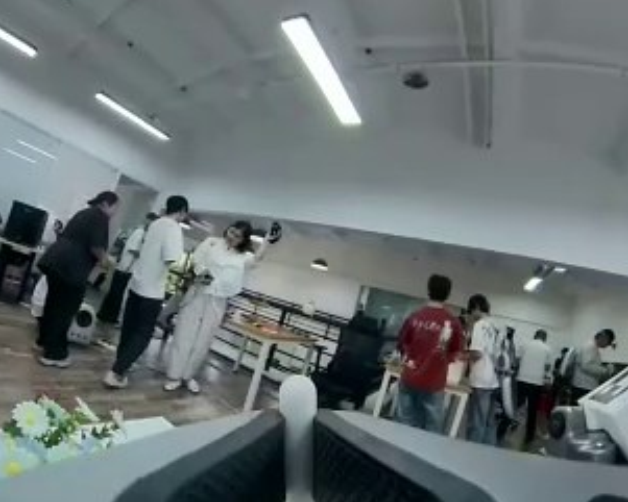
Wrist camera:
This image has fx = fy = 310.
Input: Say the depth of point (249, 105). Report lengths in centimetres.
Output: 448.2 cm.
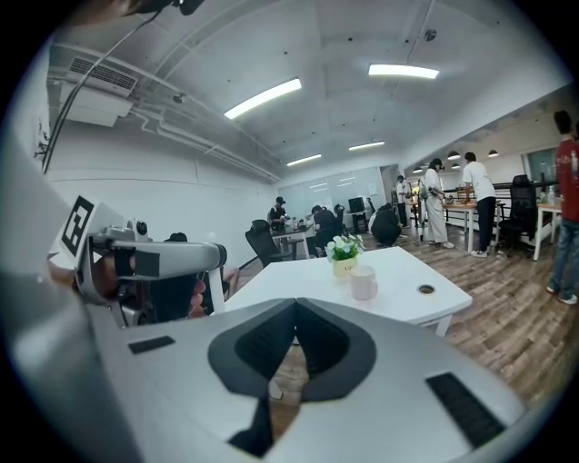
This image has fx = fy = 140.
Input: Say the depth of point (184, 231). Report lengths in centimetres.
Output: 216.2 cm.
